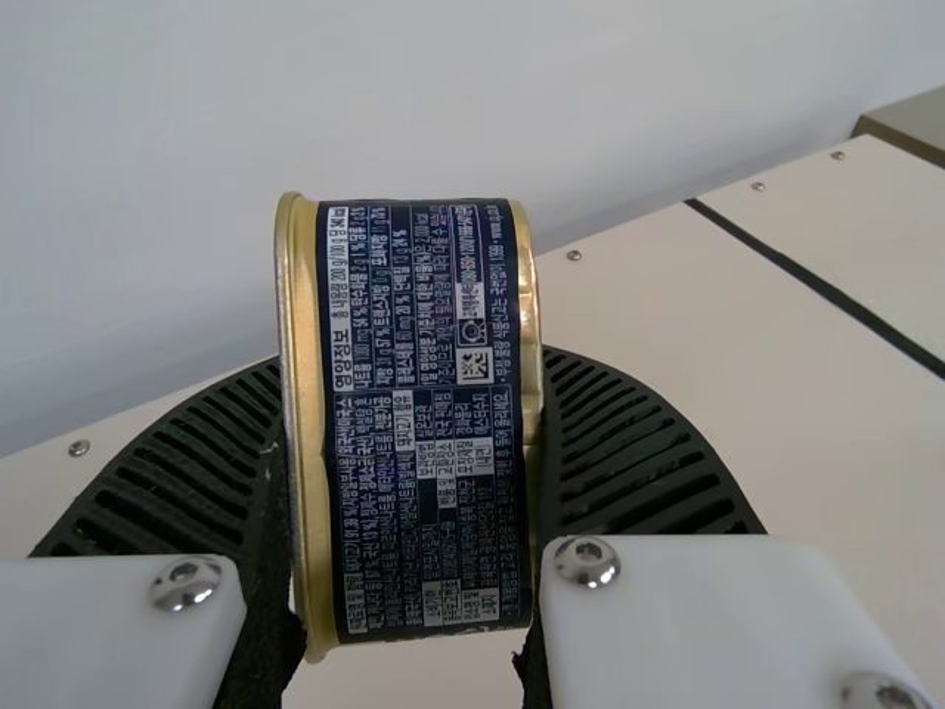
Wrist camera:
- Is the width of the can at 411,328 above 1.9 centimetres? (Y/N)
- Y
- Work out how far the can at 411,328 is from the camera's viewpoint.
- 10.3 centimetres
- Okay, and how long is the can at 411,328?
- 8.0 centimetres
